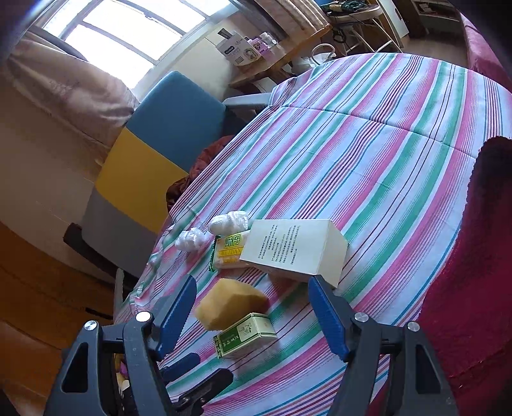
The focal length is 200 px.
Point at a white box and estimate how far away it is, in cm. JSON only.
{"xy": [294, 250], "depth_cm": 16.5}
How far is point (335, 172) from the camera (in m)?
0.232
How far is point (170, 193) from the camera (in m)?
0.677
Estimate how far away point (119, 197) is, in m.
0.849
